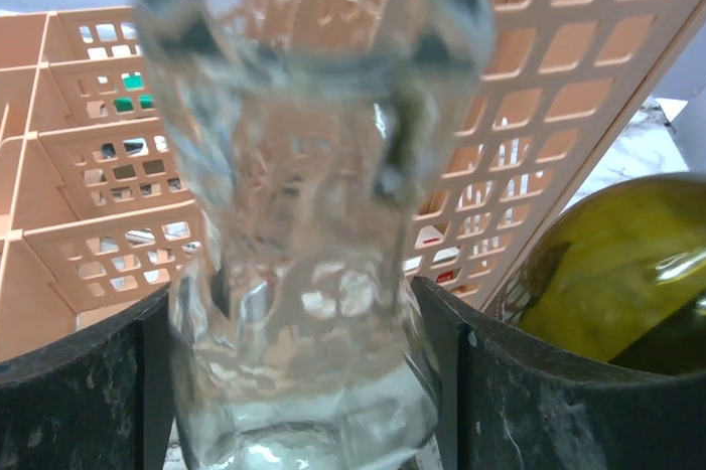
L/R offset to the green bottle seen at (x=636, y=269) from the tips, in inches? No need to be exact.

3in right or so.

